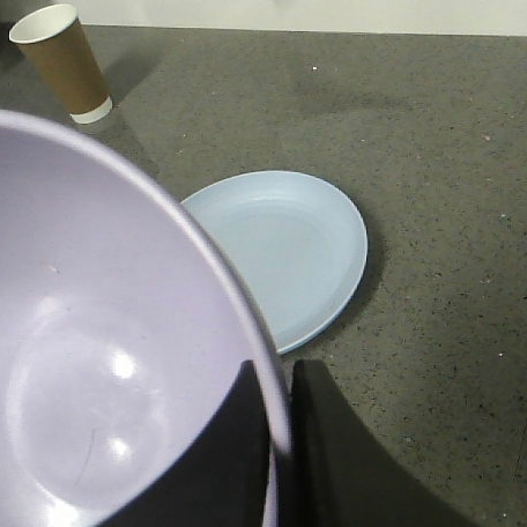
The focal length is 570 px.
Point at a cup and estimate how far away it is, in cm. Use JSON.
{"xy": [50, 37], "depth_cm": 69.3}
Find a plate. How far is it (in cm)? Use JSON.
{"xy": [289, 230], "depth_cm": 56.7}
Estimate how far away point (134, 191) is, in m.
0.128
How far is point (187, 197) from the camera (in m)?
0.649
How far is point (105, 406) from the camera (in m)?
0.160
